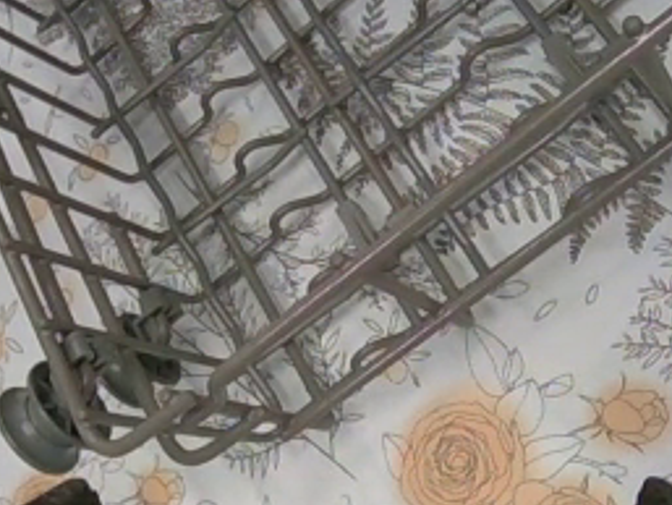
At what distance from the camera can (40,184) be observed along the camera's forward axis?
0.347 m

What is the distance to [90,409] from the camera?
0.274 m

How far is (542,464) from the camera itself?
30.8 cm

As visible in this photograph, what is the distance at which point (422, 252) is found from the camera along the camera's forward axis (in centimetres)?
33.6

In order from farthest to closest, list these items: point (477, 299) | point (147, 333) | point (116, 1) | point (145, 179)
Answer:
1. point (116, 1)
2. point (145, 179)
3. point (147, 333)
4. point (477, 299)

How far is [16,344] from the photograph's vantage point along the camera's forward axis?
0.418 meters

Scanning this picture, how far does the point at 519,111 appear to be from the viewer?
33.7 centimetres

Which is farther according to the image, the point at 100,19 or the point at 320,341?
the point at 100,19

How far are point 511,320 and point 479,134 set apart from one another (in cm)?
6.3

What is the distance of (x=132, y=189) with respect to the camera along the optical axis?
0.407 m

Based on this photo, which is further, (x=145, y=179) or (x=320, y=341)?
(x=145, y=179)

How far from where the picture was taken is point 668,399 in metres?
0.295

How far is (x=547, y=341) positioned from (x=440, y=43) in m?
0.110

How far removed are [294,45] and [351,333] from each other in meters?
0.107

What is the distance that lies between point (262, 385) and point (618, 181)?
5.50 inches

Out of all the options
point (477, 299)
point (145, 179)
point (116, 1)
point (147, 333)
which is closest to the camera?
point (477, 299)

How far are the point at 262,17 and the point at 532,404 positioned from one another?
0.178 m

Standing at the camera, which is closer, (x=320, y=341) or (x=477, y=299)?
(x=477, y=299)

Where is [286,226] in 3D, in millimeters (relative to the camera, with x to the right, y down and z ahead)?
(-17, -9, 370)

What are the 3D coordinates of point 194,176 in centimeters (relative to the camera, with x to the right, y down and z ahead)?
(-5.2, -2.7, 38.7)

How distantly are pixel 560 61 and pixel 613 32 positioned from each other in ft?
0.059

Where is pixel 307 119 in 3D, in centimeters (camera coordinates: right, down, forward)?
(-1.0, -4.6, 37.1)

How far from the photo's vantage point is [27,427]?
0.925 ft
